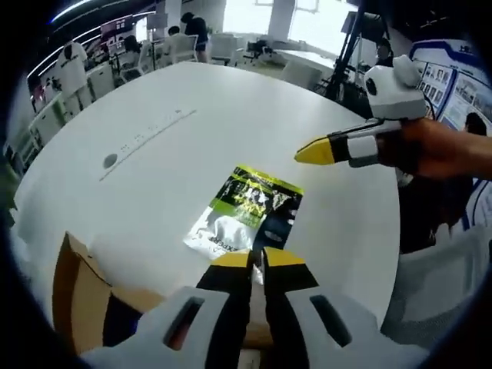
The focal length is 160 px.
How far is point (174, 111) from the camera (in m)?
0.368
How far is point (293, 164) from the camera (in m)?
0.299
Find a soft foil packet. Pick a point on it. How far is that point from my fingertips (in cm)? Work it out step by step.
Where the fingertips would meet: pixel (249, 241), depth ~ 12.4 cm
Soft foil packet: pixel (251, 213), depth ~ 22.7 cm
Forward = object depth - fingertip depth = 22.7 - 12.4 = 10.3 cm
Right of the fingertips ~ 0.1 cm
Down from the fingertips ~ -0.1 cm
Distance = sqrt(forward**2 + right**2 + down**2) = sqrt(10.3**2 + 0.1**2 + (-0.1)**2) = 10.3 cm
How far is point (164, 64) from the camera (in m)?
2.066
